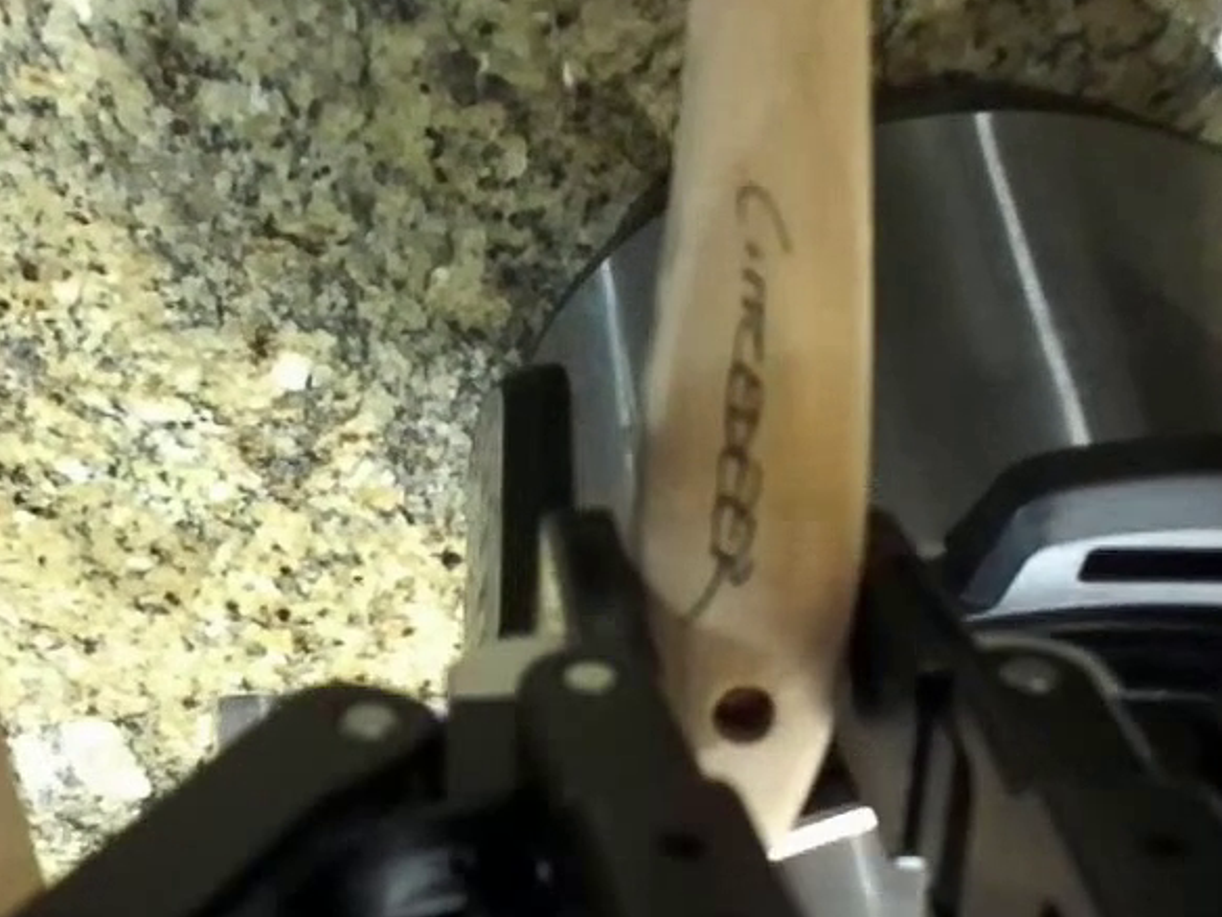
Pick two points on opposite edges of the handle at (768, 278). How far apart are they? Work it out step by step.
Physical size ≈ 2.1 cm
Endpoints: (660, 273), (871, 283)
Size in pixels = √((871 - 660)² + (283 - 273)²) = 211 px
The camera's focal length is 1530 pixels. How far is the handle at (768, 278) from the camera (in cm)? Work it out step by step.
Depth = focal length × physical size / size in pixels = 1530 × 2.1 / 211 = 15.2 cm
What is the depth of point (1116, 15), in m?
0.399
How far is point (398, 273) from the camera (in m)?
0.471
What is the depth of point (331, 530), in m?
0.561
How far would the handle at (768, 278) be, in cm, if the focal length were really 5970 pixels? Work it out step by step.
Depth = focal length × physical size / size in pixels = 5970 × 2.1 / 211 = 59.4 cm
